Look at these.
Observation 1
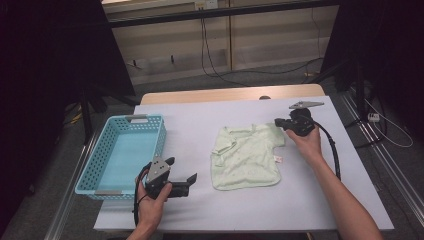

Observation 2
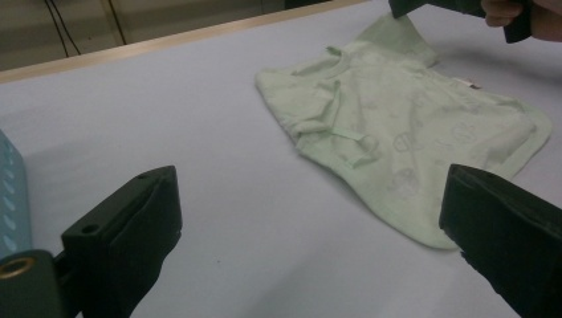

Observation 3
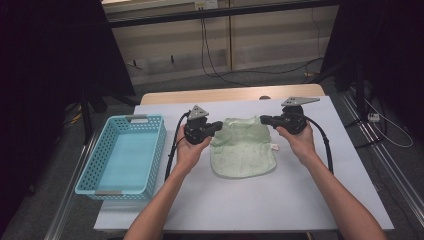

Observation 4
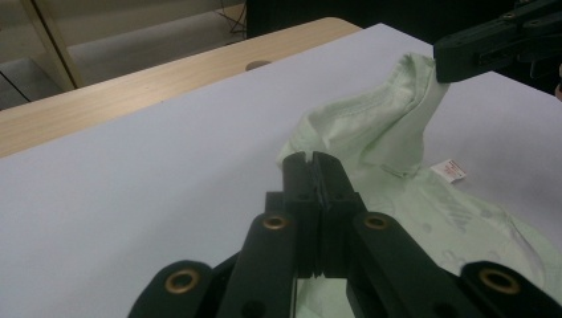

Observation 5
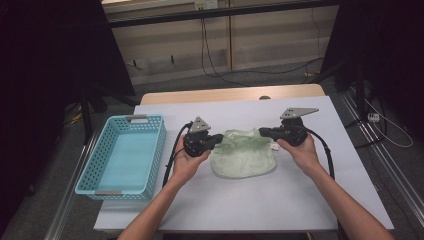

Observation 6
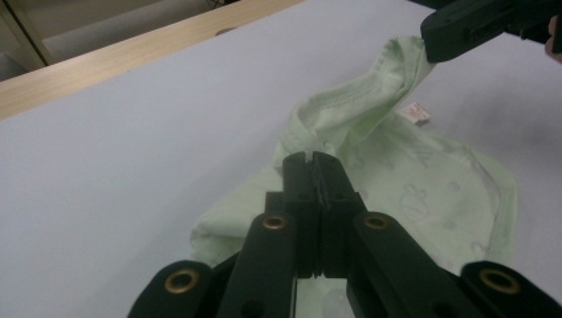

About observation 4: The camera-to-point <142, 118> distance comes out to 26.7 centimeters.
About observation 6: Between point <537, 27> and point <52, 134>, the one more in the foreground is point <537, 27>.
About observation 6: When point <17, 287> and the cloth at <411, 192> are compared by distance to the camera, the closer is point <17, 287>.
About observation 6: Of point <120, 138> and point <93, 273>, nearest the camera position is point <93, 273>.
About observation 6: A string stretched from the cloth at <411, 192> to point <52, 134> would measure 27.7 centimeters.
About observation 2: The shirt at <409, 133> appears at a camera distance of 24.0 centimeters.
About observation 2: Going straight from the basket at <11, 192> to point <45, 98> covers 15.8 centimeters.
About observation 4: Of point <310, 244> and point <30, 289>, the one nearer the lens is point <310, 244>.
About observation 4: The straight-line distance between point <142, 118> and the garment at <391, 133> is 21.7 centimeters.
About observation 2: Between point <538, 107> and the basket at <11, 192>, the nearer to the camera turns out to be the basket at <11, 192>.
